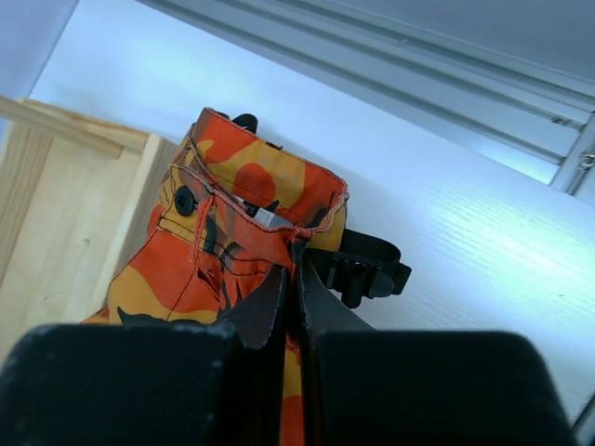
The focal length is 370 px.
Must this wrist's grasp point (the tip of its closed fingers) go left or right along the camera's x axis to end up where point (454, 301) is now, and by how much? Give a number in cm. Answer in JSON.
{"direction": "right", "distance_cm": 12.5}

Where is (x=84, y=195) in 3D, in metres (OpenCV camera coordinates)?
(-0.258, -0.033, 0.434)

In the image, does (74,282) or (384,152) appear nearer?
(384,152)

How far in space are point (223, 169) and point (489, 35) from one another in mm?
283

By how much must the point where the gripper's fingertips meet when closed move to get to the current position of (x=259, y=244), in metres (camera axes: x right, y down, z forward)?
(-0.013, -0.009, 0.002)

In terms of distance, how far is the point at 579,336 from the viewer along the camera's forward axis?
0.254 metres

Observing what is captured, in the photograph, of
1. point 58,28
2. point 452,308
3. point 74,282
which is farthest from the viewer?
point 58,28

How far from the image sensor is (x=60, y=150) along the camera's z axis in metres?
0.459

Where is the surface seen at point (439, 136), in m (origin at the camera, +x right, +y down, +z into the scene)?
(0.119, -0.073, 0.308)

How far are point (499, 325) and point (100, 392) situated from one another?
0.300 m

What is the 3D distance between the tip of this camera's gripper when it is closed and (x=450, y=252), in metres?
0.188

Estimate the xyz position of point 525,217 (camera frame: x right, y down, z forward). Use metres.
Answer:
(0.173, -0.004, 0.276)

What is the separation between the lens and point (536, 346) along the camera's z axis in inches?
10.30

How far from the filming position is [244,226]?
15.8 cm

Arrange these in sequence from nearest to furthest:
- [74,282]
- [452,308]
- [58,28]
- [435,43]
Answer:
[452,308], [435,43], [74,282], [58,28]

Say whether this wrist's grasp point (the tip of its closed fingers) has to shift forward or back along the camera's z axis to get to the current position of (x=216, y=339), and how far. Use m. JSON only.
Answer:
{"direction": "back", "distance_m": 0.116}

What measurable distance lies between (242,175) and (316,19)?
0.854ft

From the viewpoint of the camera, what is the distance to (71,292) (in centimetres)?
41.8

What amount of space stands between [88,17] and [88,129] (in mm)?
220

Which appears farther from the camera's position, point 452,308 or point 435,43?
point 435,43

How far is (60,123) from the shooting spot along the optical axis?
34.9cm

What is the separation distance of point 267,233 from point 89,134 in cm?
32.8

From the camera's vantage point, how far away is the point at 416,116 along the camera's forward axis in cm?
33.0

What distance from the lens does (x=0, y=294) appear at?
460mm

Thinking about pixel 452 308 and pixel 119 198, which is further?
pixel 119 198

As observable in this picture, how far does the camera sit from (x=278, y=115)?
0.363 metres

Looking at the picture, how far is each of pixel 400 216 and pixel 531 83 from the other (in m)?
0.165
